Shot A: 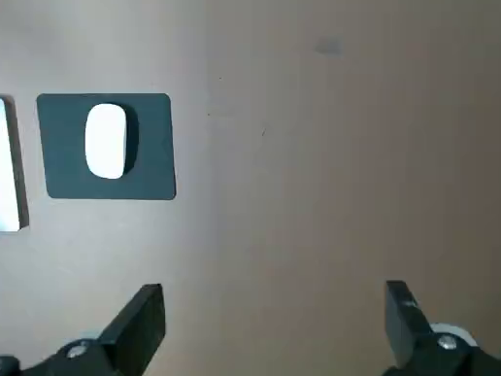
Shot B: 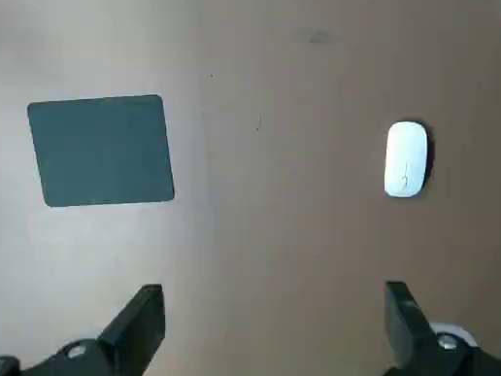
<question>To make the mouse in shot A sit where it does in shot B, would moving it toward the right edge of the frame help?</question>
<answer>yes</answer>
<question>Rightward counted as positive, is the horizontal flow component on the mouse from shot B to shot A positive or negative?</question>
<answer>negative</answer>
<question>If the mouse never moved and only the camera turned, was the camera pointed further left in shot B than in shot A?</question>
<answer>yes</answer>
